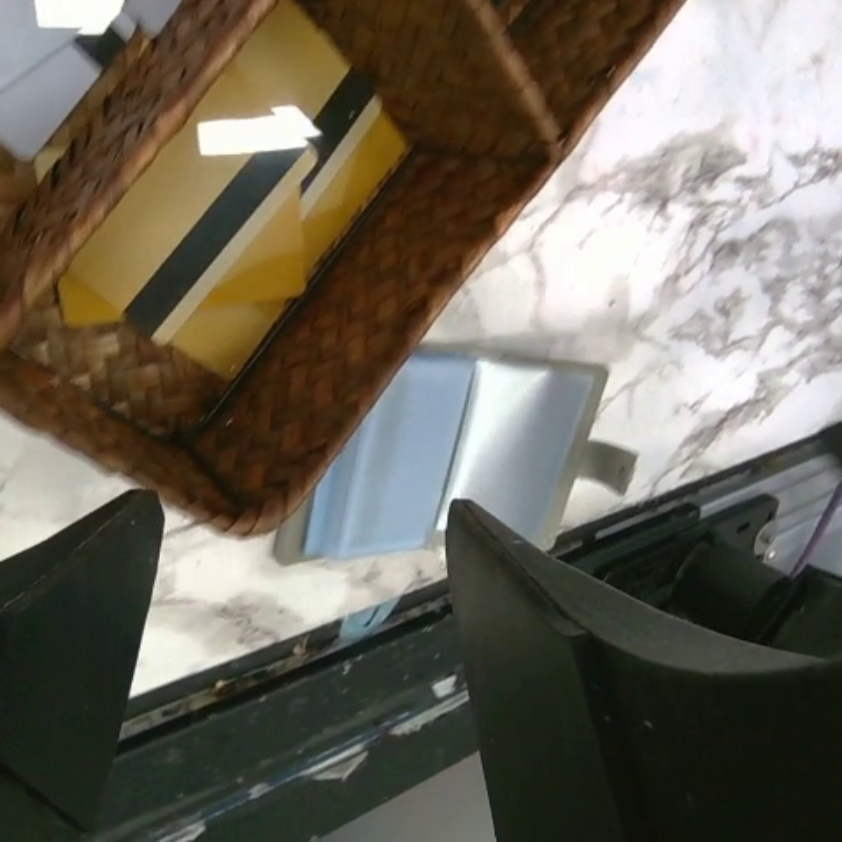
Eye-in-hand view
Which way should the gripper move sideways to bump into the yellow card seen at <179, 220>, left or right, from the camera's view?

left

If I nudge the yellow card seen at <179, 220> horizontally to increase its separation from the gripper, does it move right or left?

left

